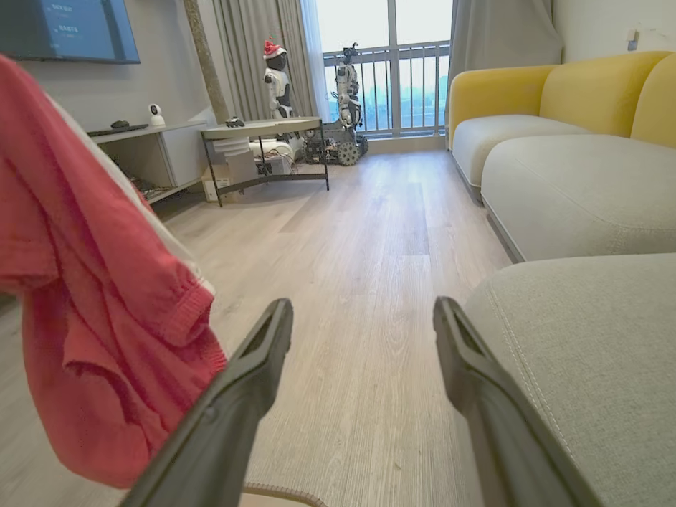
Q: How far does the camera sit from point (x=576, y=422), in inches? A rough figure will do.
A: 10 in
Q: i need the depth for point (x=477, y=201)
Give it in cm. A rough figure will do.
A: 186 cm
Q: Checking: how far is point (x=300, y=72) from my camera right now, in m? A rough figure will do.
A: 3.45 m
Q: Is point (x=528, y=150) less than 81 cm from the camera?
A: no
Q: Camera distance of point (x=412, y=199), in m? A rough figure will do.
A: 2.05 m
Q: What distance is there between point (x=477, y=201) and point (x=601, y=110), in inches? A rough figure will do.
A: 27 in
